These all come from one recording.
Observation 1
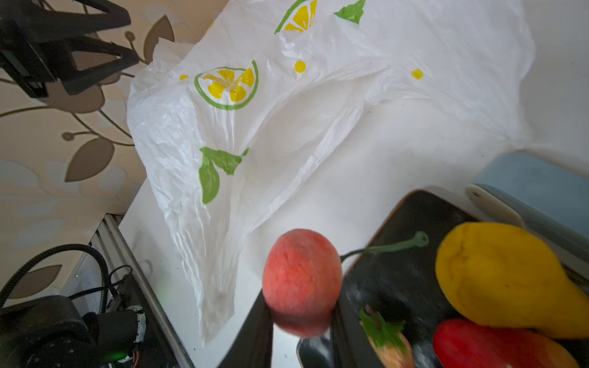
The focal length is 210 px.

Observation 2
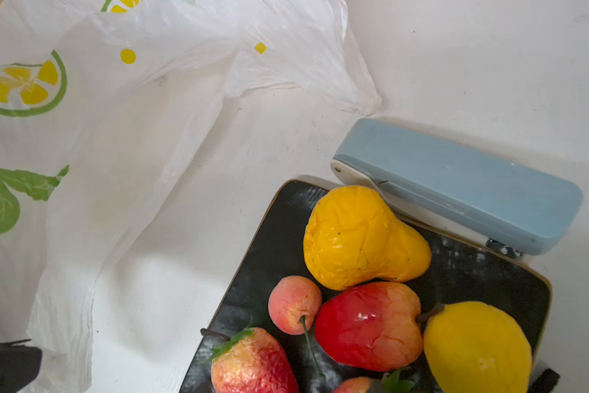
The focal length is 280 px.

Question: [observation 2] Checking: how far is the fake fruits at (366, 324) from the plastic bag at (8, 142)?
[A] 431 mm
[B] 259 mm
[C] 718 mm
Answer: [B]

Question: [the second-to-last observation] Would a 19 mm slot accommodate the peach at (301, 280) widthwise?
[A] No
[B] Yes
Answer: [A]

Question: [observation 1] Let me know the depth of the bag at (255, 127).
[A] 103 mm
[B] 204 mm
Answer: [B]

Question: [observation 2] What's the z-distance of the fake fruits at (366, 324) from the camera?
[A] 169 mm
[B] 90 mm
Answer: [A]

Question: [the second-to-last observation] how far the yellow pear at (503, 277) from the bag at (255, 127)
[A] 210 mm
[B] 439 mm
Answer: [A]

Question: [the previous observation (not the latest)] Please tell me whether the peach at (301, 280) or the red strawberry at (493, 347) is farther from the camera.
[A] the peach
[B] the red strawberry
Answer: [B]

